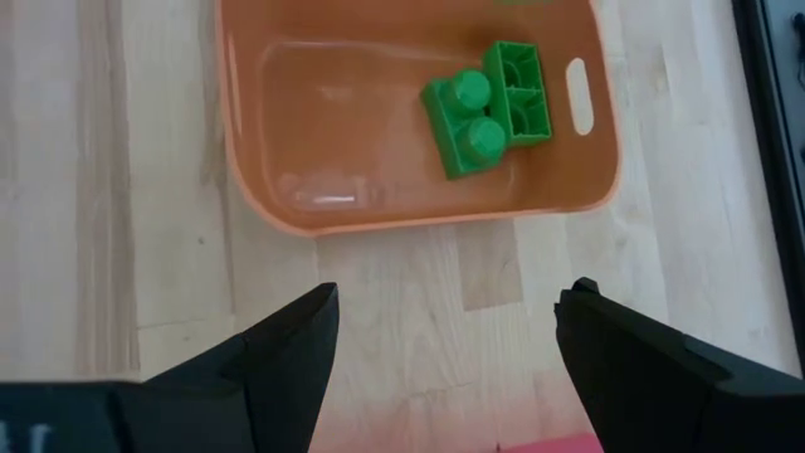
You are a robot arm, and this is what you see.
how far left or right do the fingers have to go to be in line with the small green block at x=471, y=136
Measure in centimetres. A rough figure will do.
3 right
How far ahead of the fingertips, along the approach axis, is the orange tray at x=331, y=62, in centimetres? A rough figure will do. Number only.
18
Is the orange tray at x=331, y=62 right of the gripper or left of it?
left
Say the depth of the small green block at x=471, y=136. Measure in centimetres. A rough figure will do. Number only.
24
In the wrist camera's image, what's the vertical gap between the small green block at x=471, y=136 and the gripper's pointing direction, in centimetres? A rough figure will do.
2 up
